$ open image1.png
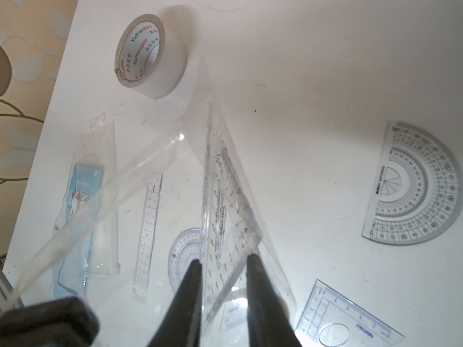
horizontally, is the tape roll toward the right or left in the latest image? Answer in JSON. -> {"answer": "left"}
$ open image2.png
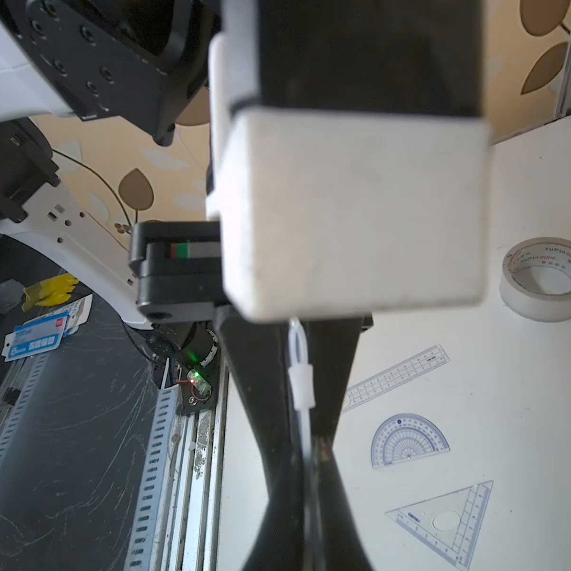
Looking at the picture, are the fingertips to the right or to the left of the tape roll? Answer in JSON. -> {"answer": "left"}
